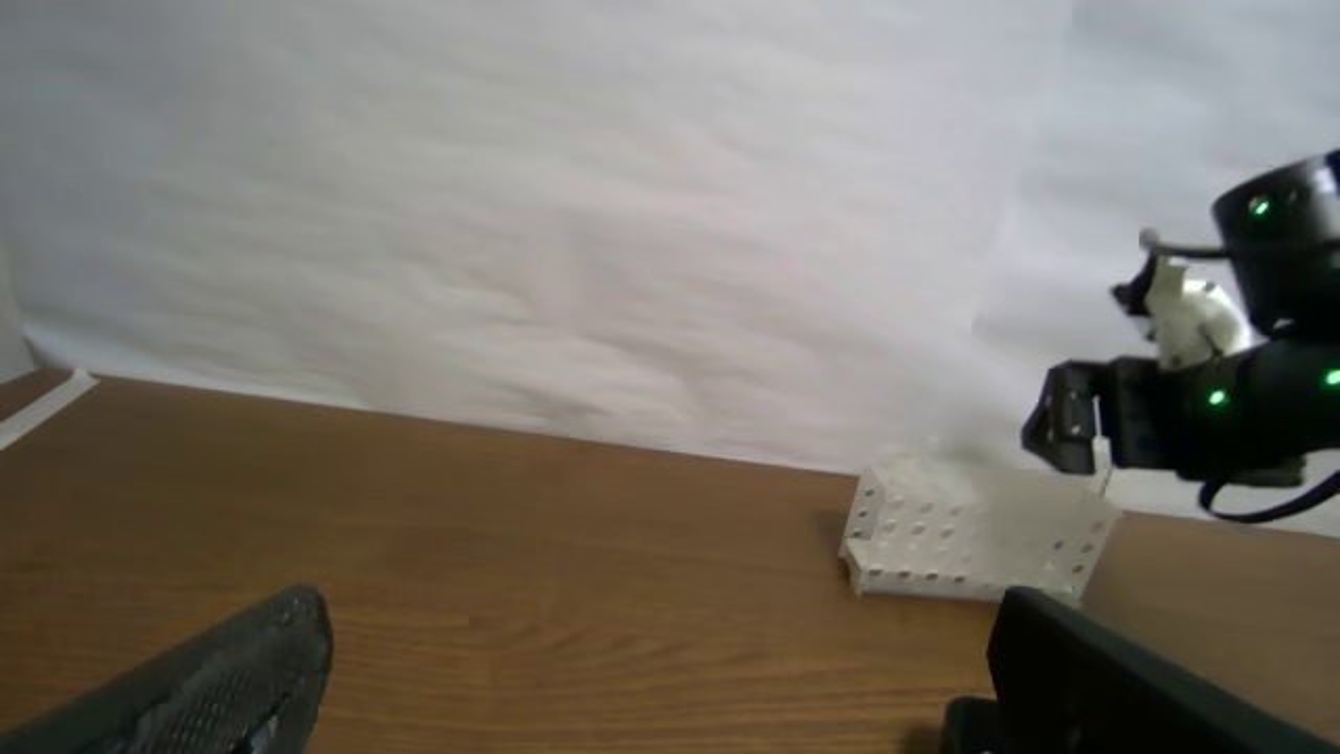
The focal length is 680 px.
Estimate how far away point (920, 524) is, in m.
0.494
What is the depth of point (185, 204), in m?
0.591
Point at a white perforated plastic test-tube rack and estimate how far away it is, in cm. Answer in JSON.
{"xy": [966, 530], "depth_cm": 49.6}
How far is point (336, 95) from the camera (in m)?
0.551
